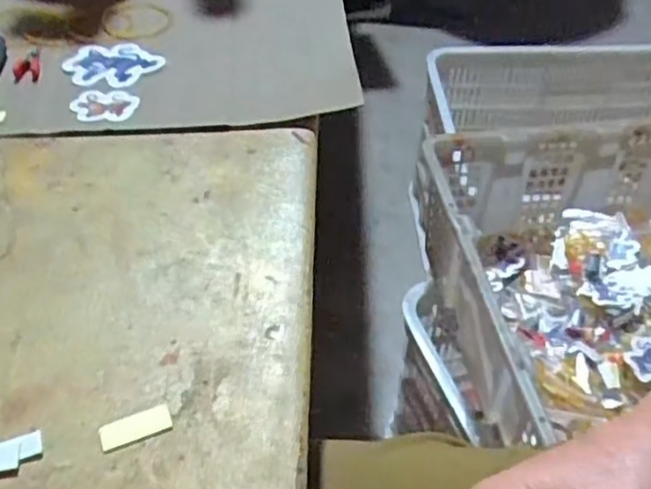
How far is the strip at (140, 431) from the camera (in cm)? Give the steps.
Endpoints: (100, 441), (171, 415)
Actual span: about 3.1 cm
Apparent span = sqrt((171 - 100)^2 + (441 - 415)^2) = 76 px
Focal length: about 700 px
Distance = focal length * actual span / apparent span = 700 * 3.1 / 76 = 28.6 cm
